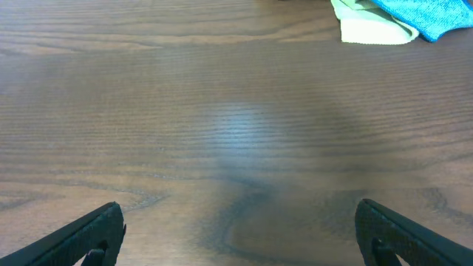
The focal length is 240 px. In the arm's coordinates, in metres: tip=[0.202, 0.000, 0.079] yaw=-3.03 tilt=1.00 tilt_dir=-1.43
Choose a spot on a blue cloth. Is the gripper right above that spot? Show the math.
Blue cloth: pixel (436, 17)
Going straight down, the gripper lands at: (240, 248)
Error right in the picture ~ 0.209 m
Error up in the picture ~ 0.217 m
Picture right, in the arm's axes = (cos(yaw), sin(yaw)) = (cos(-3.03), sin(-3.03)) = (-0.994, -0.111)
Picture up, in the arm's axes = (-sin(yaw), cos(yaw)) = (0.111, -0.994)
Move = error right * picture right + error up * picture up = 0.209 * (-0.994, -0.111) + 0.217 * (0.111, -0.994) = (-0.184, -0.239) m
Goal = tip + move = (0.202, 0.000) + (-0.184, -0.239) = (0.018, -0.239) m
Length of the move = sqrt((-0.184)**2 + (-0.239)**2) = 0.302 m
Lined up (within 0.02 m)? 0.302 >= 0.02, so no
